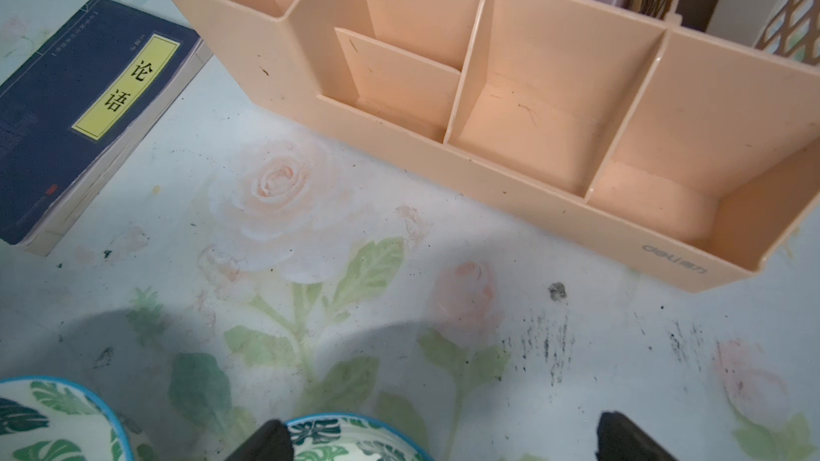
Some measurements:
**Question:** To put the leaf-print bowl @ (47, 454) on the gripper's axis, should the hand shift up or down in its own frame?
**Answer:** down

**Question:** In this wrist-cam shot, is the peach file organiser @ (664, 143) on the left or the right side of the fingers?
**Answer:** right

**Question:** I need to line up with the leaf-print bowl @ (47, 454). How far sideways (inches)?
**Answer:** left by 7.9 inches

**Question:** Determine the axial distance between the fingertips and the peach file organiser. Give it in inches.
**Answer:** 5.3 inches

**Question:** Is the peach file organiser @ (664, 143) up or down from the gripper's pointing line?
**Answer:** up

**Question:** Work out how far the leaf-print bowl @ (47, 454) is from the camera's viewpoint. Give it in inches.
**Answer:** 6.8 inches

